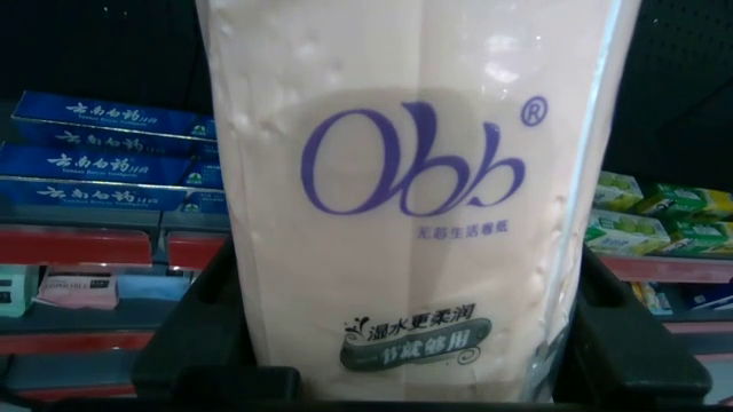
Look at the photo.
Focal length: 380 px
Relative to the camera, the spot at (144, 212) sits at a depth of 14.1 inches.
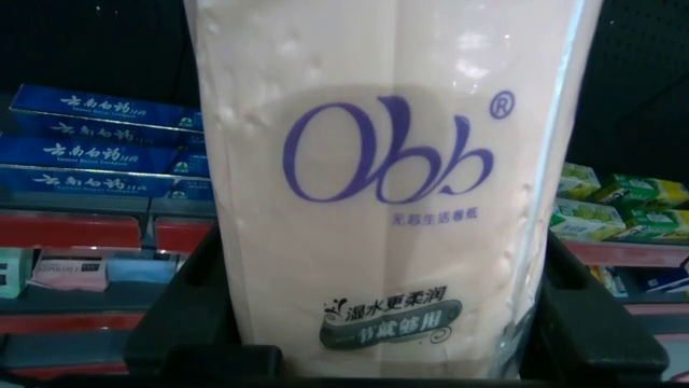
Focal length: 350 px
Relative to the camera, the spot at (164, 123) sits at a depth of 14.5 inches.
